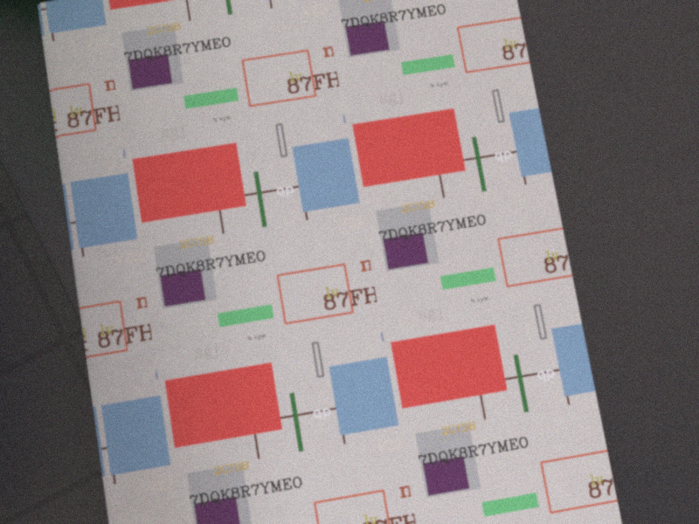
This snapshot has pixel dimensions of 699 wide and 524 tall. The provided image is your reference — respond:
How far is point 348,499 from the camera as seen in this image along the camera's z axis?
0.306m

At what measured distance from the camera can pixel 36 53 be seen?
13.27 inches

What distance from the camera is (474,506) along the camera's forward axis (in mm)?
307

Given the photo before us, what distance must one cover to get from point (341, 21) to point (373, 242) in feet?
0.230

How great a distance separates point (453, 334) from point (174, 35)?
12.6 cm

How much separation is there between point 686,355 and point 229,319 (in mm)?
144

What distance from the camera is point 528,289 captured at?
12.44 inches

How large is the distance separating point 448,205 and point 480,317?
1.39 inches

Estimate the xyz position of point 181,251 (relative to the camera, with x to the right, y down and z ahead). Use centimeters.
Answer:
(-5.0, -0.3, 31.4)

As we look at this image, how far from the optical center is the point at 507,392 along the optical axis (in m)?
0.312

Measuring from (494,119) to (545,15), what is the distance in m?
0.047

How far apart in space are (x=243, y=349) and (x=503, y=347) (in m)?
0.078

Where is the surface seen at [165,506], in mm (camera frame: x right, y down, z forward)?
(-53, 71, 304)

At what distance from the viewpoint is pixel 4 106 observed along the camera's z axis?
33.4cm

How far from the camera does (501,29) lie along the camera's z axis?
0.327 meters

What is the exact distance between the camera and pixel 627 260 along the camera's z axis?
1.096 ft

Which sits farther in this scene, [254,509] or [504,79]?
[504,79]

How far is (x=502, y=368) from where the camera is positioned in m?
0.313

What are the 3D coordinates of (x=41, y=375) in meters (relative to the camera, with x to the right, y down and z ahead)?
(-0.095, 0.035, 0.322)
